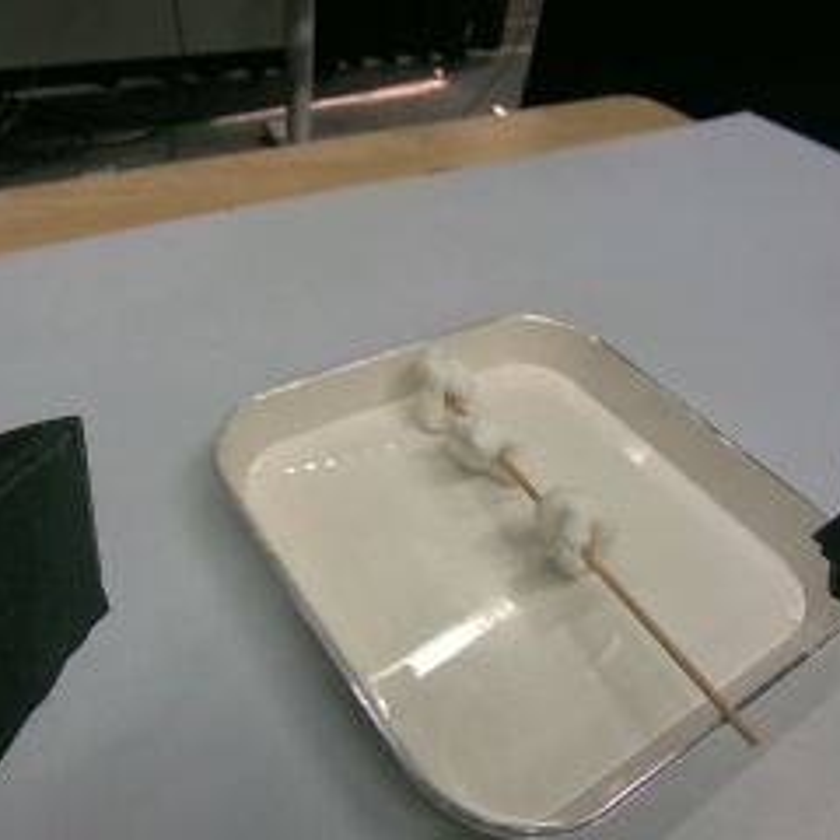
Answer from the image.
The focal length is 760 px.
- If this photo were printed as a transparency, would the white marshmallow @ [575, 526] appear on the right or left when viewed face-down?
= left
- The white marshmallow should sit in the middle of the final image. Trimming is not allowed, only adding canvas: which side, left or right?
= right
